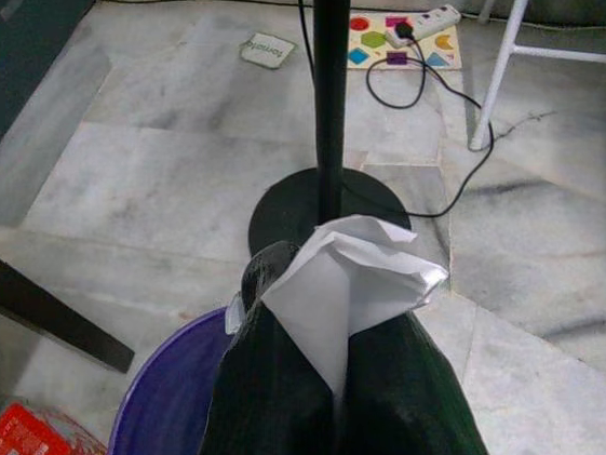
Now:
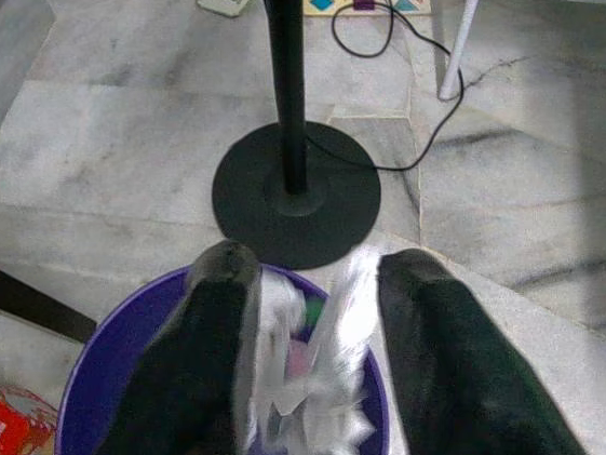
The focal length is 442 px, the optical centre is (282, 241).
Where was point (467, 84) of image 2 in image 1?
[497, 136]
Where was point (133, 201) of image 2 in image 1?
[174, 237]
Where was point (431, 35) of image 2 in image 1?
[461, 89]
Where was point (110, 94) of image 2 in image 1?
[157, 136]
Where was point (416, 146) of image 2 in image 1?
[446, 194]
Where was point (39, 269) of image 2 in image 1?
[83, 298]
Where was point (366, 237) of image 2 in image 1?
hidden
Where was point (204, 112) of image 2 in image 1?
[244, 156]
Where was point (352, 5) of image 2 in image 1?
[386, 60]
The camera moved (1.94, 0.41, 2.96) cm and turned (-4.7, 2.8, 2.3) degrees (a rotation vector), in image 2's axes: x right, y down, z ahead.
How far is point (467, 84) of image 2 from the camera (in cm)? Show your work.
Match in image 1: (497, 136)
Lens distortion: small
Without the rotation = (497, 136) rotated by (4.7, -2.8, -2.3) degrees = (471, 91)
Disparity in y = 91 - 84 = 7 px, too small to triangulate
Depth: about 83.5 cm
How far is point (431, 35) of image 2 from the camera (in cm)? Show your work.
Match in image 1: (461, 89)
Lens distortion: small
Without the rotation = (461, 89) rotated by (4.7, -2.8, -2.3) degrees = (435, 44)
Disparity in y = 44 - 35 = 9 px, too small to triangulate
Depth: about 88.3 cm
